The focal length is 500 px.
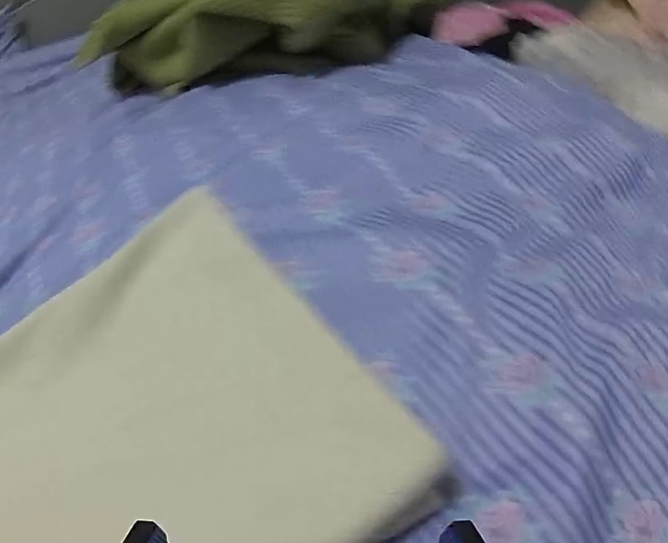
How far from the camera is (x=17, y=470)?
0.660 ft

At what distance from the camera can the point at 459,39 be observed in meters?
0.506

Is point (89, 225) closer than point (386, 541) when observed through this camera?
No

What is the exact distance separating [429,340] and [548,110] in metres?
0.233

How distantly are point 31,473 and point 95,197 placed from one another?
10.39 inches

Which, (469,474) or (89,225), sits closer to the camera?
(469,474)

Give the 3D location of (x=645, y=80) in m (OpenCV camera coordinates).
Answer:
(0.296, -0.202, 0.387)

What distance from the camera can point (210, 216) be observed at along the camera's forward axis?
0.970 feet

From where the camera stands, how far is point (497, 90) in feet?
1.208

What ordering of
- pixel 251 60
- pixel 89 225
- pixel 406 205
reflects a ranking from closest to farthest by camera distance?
pixel 406 205 → pixel 89 225 → pixel 251 60

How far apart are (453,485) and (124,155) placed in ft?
1.385

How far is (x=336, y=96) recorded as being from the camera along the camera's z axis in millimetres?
414

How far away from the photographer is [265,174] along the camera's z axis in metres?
0.342

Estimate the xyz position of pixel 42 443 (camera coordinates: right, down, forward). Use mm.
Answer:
(-149, 81, 210)

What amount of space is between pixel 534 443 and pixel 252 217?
0.211m

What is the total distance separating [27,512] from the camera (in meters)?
0.183

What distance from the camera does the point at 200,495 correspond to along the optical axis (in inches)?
6.86
